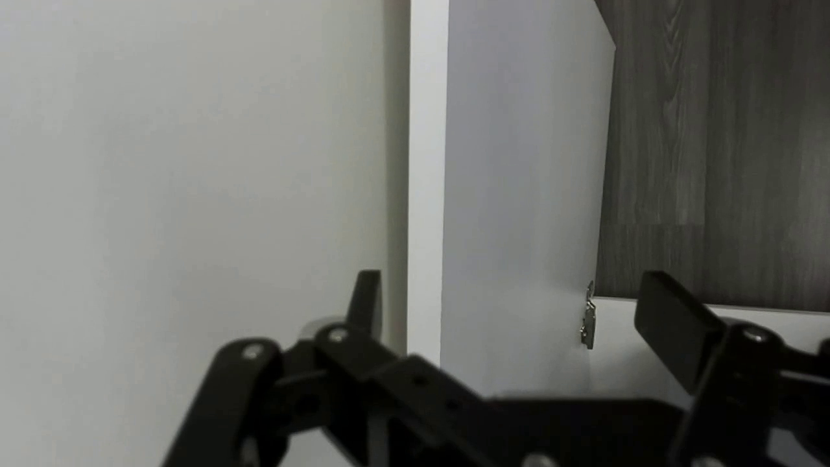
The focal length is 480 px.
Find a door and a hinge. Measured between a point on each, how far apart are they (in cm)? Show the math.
Door: pixel (425, 195), depth: about 22.4 cm
Hinge: pixel (589, 317), depth: about 85.7 cm
Offset in the image plane: about 34.7 cm
Depth offset = 85.7 - 22.4 = 63.3 cm
Distance = sqrt(offset in the image plane^2 + depth offset^2) = sqrt(34.7^2 + 63.3^2) = 72.2 cm
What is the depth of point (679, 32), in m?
0.912
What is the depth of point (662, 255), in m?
0.978
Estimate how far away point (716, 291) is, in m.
0.940
